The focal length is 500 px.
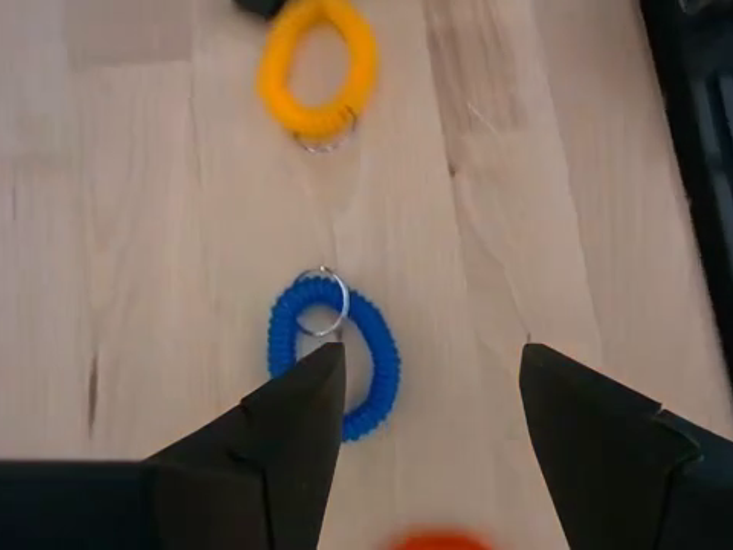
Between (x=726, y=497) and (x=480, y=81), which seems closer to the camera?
(x=726, y=497)

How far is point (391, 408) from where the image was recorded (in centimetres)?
17.7

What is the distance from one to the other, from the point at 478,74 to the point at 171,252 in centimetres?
13.8

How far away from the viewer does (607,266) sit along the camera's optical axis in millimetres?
188

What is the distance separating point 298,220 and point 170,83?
7.4 cm

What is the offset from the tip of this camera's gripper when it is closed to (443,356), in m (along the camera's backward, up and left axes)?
(-0.071, -0.010, -0.014)

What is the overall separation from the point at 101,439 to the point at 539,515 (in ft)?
0.511

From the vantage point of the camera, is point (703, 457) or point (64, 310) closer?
point (703, 457)

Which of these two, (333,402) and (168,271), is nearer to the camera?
(333,402)

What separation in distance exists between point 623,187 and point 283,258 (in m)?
0.137

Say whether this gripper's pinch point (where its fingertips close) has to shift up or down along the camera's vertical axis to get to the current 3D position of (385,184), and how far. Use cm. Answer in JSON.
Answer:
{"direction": "up", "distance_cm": 5.5}

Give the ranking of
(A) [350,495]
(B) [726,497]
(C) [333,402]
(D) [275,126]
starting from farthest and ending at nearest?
(D) [275,126], (A) [350,495], (C) [333,402], (B) [726,497]

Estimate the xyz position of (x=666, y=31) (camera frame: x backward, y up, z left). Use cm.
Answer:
(-20.2, 10.3, -12.6)

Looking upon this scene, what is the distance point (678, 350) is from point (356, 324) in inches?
4.88

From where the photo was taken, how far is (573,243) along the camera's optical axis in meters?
0.189

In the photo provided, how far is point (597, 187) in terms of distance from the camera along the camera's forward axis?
0.632 feet

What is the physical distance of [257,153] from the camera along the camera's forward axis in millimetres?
190

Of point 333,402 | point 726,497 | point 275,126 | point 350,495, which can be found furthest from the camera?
point 275,126

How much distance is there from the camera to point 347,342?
7.07 inches

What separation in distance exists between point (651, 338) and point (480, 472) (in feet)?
0.273

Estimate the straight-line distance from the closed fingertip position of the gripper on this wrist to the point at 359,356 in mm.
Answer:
73

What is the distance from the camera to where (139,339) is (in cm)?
17.8

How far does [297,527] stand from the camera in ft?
0.234

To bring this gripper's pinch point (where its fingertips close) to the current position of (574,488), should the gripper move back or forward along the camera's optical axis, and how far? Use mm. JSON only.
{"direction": "back", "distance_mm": 29}

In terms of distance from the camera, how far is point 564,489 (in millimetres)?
84

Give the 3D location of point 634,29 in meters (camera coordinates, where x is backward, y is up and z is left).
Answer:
(-0.205, 0.104, -0.114)

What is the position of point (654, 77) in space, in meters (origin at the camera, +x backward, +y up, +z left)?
(-0.202, 0.083, -0.121)
